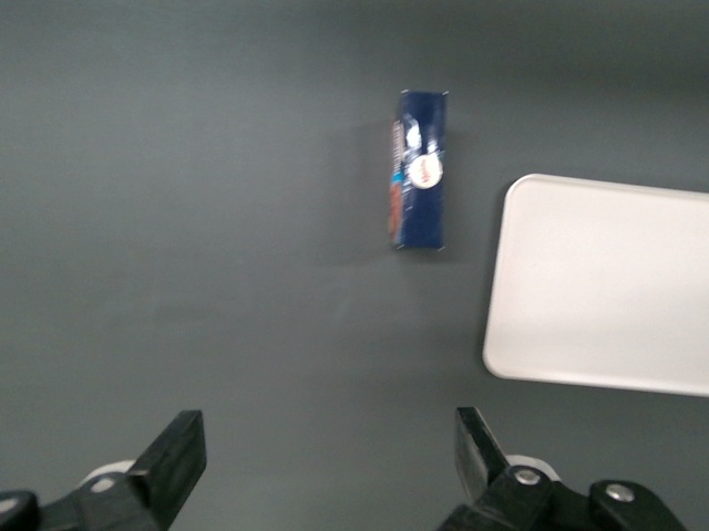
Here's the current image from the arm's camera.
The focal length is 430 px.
Which way should I jog the tool to line it up with the cookie box near x=422, y=169, left or right?
(A) right
(B) left

(A) right

In gripper-forward terms, how far away is the cookie box near x=422, y=169 from the tips?
(A) 16.8 cm
(B) 8.7 cm
(C) 62.9 cm
(D) 32.5 cm

(D) 32.5 cm

Measure how far the cookie box near x=422, y=169 sits above or below the gripper's centerline in the wrist view.
(A) up 11.0 cm
(B) down 11.0 cm

(A) up 11.0 cm

